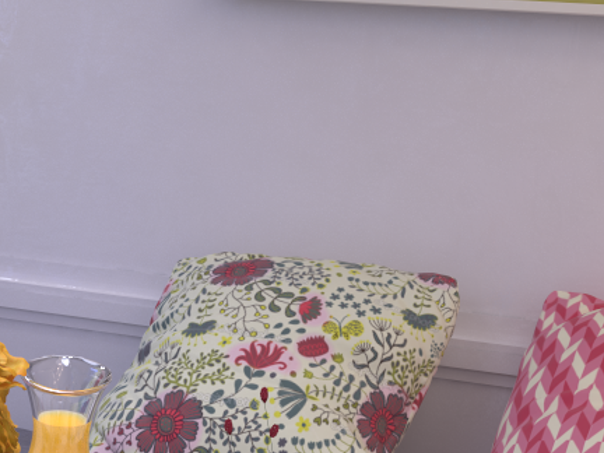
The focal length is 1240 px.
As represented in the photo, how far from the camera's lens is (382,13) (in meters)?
2.40

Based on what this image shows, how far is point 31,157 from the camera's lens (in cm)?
262

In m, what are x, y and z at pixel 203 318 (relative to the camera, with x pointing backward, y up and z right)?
(-2.17, -0.16, -0.17)

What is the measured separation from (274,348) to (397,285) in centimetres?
27

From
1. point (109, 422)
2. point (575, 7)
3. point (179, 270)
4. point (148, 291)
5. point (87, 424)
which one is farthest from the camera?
point (148, 291)

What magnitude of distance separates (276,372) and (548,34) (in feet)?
2.71

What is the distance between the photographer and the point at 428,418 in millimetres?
2405

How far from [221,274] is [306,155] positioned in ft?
1.08

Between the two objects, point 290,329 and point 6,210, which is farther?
point 6,210

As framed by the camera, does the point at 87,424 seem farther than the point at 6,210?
No

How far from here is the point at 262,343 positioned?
2.09 m

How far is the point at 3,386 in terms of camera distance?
0.91 metres

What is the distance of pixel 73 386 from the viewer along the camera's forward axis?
47.1 inches

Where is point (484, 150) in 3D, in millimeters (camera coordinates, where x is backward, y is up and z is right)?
(-2353, 145, 347)

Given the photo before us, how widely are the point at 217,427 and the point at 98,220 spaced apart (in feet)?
2.38

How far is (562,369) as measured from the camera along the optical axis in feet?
6.69

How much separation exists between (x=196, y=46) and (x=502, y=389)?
35.8 inches

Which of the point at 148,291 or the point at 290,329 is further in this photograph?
the point at 148,291

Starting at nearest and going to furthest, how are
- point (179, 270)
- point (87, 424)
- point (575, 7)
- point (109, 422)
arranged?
point (87, 424), point (109, 422), point (575, 7), point (179, 270)

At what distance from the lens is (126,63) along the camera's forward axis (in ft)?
8.37

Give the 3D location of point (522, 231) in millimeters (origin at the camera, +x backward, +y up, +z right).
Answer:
(-2338, -9, 415)

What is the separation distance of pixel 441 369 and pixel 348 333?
1.12 feet

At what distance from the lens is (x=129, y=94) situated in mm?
2553
